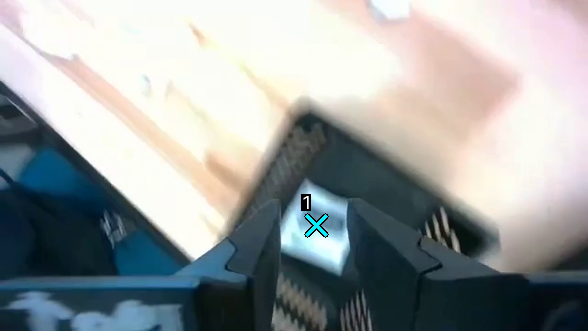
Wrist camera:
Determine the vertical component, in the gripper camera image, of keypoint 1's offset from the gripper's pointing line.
6.3cm down

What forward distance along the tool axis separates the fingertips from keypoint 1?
9.5cm

